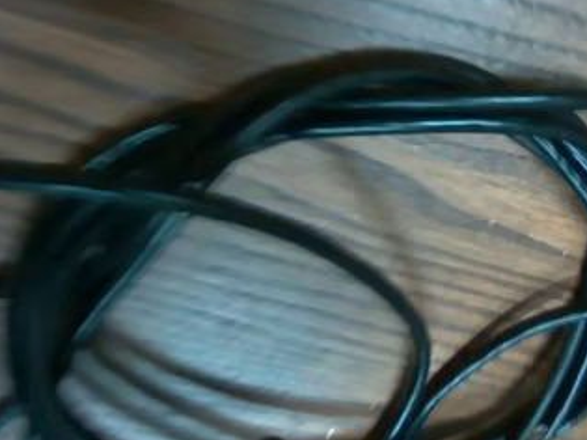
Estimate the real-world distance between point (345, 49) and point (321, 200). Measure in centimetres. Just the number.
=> 3.4
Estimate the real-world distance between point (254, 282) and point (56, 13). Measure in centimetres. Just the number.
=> 6.8
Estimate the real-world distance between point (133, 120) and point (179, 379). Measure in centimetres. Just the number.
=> 6.6
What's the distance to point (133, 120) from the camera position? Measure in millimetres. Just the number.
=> 136
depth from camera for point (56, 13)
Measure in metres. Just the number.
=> 0.128
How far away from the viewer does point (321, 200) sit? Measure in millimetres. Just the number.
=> 144
